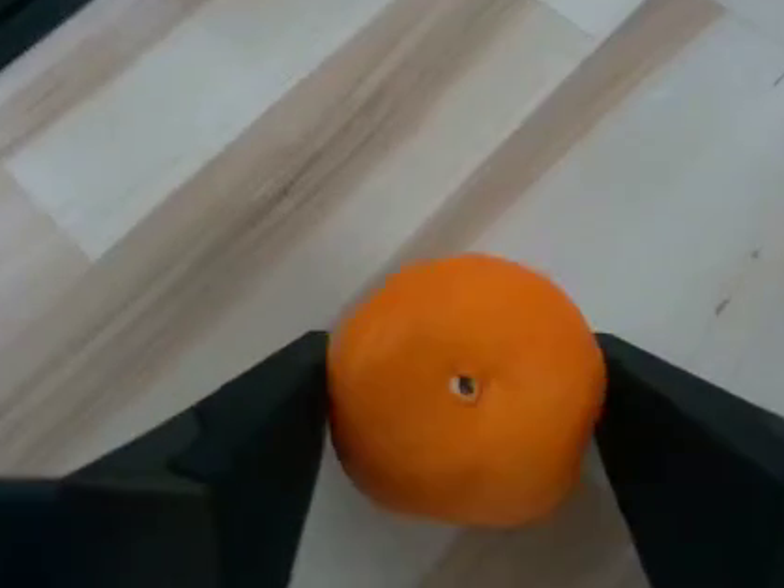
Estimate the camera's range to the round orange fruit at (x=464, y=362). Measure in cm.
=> 8
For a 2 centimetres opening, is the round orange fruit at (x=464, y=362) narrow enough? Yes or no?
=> no
